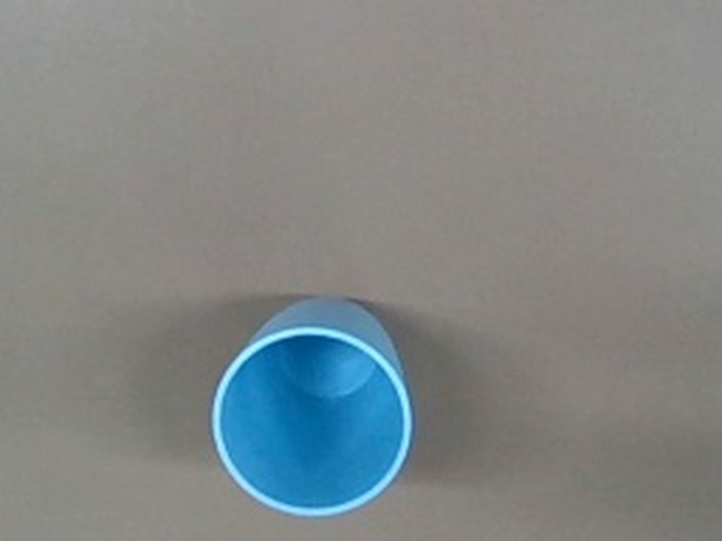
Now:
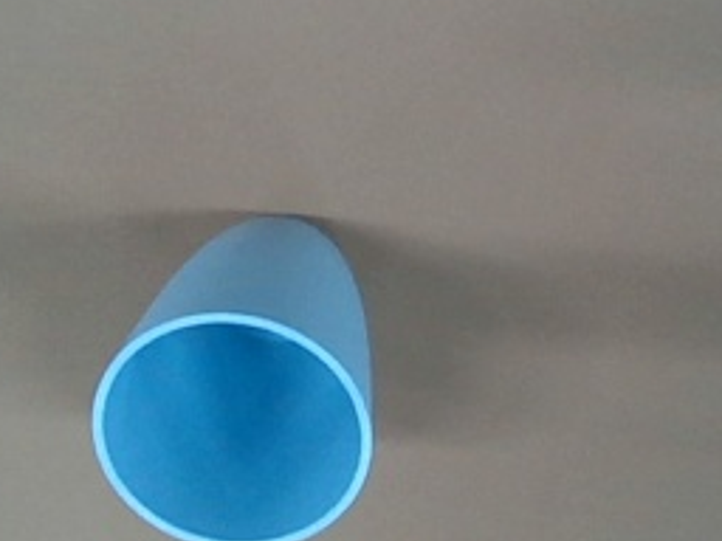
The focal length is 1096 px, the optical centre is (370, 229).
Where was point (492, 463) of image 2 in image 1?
[488, 501]
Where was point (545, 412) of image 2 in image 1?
[529, 457]
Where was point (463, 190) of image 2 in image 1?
[468, 279]
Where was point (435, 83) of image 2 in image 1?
[449, 199]
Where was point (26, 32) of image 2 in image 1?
[159, 157]
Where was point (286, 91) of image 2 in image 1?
[342, 203]
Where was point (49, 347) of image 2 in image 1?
[149, 400]
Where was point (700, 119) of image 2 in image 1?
[637, 229]
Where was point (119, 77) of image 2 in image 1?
[223, 191]
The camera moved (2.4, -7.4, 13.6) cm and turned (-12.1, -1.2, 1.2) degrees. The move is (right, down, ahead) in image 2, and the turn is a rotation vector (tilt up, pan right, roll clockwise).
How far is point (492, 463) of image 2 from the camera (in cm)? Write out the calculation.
Same point in image 1: (488, 501)
Lens distortion: small
Without the rotation = (488, 501) rotated by (12.1, 1.2, -1.2) degrees = (511, 262)
Disparity in y = 262 - 463 = -201 px
Pixels from centre = 262 - 229 = 33 px
Depth = (focal length * move down - pixels from centre * move ahead) / disparity = (1096 * (-7.4) - 33 * 13.6) / (-201) = (-8110.4 - 448.8) / (-201) = -8559.2 / (-201) = 42.6 cm
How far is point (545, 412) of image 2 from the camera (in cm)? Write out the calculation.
Same point in image 1: (529, 457)
Lens distortion: small
Without the rotation = (529, 457) rotated by (12.1, 1.2, -1.2) degrees = (551, 219)
Disparity in y = 219 - 412 = -193 px
Pixels from centre = 219 - 229 = -10 px
Depth = (focal length * move down - pixels from centre * move ahead) / disparity = (1096 * (-7.4) - (-10) * 13.6) / (-193) = (-8110.4 - (-136)) / (-193) = -7974.4 / (-193) = 41.3 cm
